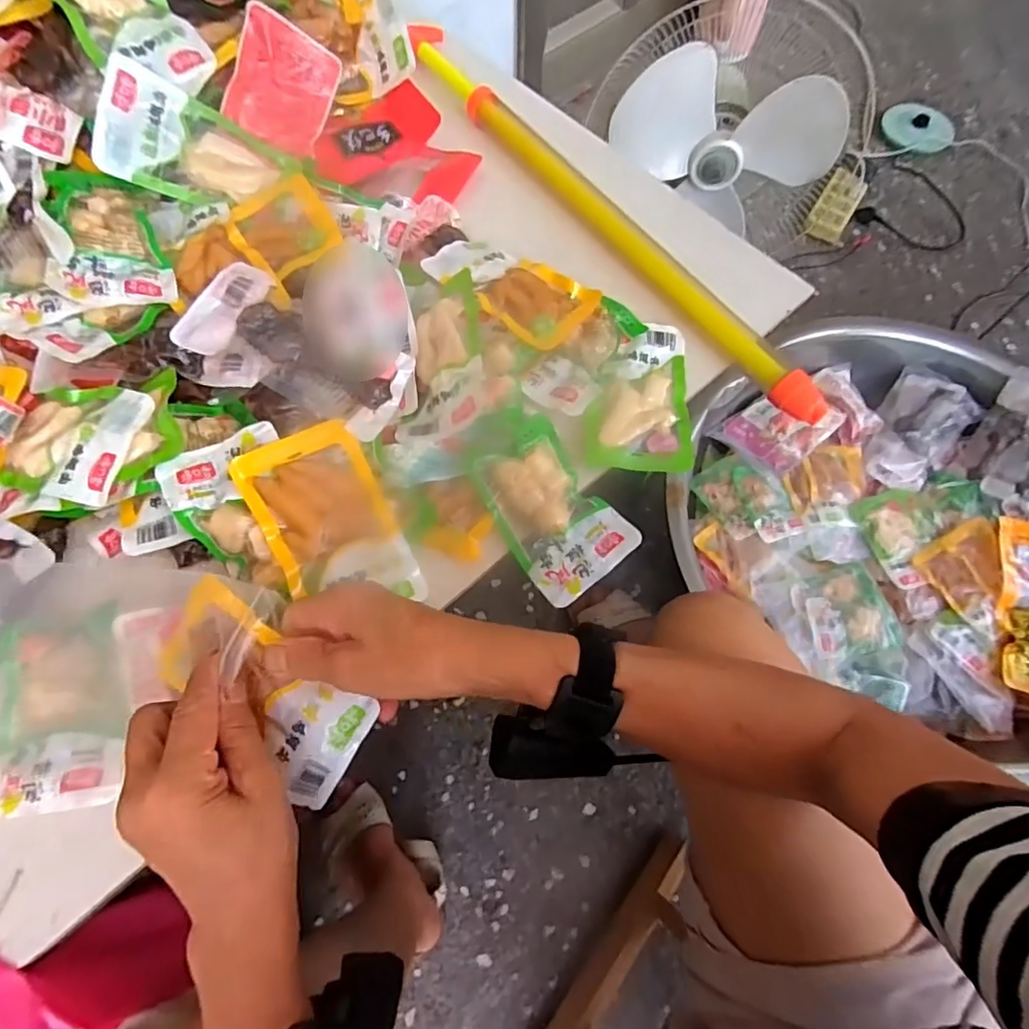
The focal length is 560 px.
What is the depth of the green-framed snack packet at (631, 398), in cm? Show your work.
Edges: (649, 324), (649, 472)
Actual size ≈ 11.8 cm
Apparent size = 472 - 324 = 148 px
Depth = focal length * actual size / apparent size = 560 * 11.8 / 148 = 44.6 cm
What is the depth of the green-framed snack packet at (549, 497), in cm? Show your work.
Edges: (482, 420), (608, 573)
Actual size ≈ 14.0 cm
Apparent size = sqrt((608 - 482)^2 + (573 - 420)^2) = 198 px
Depth = focal length * actual size / apparent size = 560 * 14.0 / 198 = 39.6 cm
